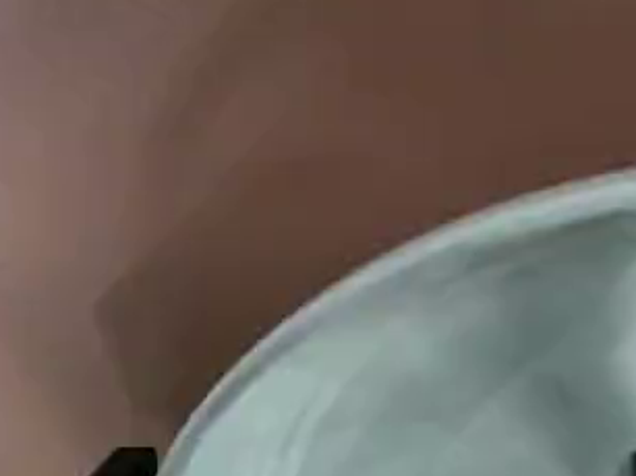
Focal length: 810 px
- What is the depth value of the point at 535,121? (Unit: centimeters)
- 11.7 cm
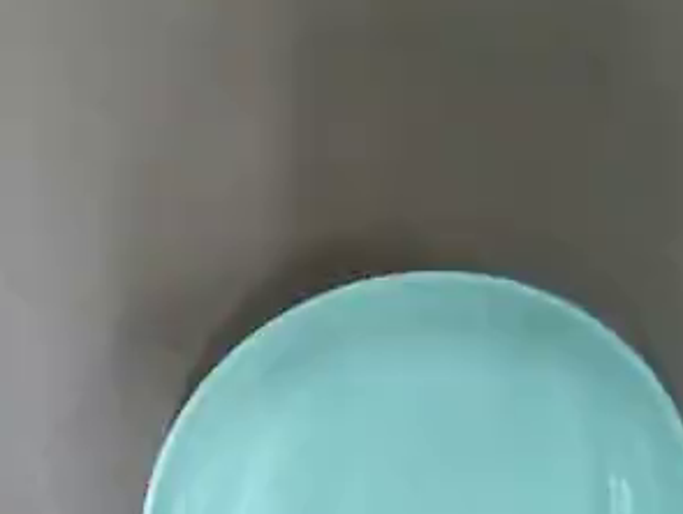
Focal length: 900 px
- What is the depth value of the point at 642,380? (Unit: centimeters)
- 31.8 cm
